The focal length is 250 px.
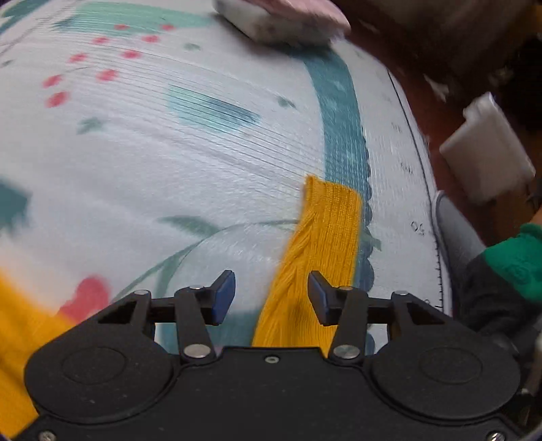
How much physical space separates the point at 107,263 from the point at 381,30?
4.041ft

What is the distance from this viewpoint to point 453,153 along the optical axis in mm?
421

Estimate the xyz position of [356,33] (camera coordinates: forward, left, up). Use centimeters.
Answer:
(58.5, -25.5, 56.6)

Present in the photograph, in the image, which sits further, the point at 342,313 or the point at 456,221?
the point at 456,221

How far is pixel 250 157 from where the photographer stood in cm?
21.4

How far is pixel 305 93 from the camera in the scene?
29.4 centimetres

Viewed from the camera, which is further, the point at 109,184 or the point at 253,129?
the point at 253,129

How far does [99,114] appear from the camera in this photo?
0.173m

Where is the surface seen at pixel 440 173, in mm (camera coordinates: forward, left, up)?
(375, -299, 81)

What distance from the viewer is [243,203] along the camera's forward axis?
192 mm

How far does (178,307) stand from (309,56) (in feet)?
1.370

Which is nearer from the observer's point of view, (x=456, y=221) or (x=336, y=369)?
(x=336, y=369)

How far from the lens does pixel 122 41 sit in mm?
221

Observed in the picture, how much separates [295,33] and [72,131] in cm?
32.4

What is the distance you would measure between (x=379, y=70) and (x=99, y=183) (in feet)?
1.920

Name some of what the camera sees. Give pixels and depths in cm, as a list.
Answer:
- sleeve [321, 257]: 19.9 cm

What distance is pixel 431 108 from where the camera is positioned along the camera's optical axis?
0.518 metres

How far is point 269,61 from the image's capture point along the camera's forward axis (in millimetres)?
300
